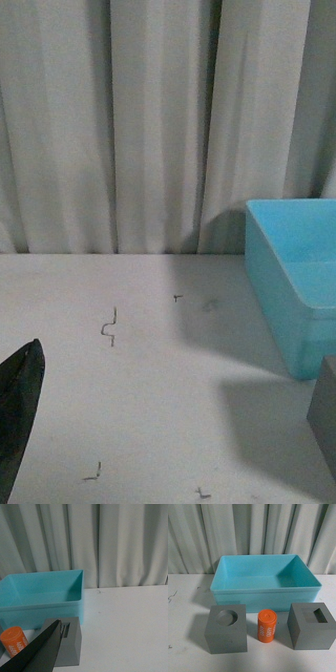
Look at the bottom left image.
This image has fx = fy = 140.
Input: need to line the fingers up with the box located at (34,609), which way, left or right?
a: right
b: left
Output: b
Input: need to line the fingers up with the cylinder located at (13,641), which way, left or right?
a: left
b: right
Output: a
Input: need to line the fingers up with the rectangular-recess cube located at (71,643), which way, left or right?
a: right
b: left
Output: b
Input: up or down in the cam view to aim at the rectangular-recess cube located at (71,643)
a: up
b: down
Output: b
Input: How much more forward travel do the fingers need to be level with the cylinder located at (13,641)?
a: 13.7 centimetres
b: 3.3 centimetres
c: 8.5 centimetres
d: 5.3 centimetres
Output: a
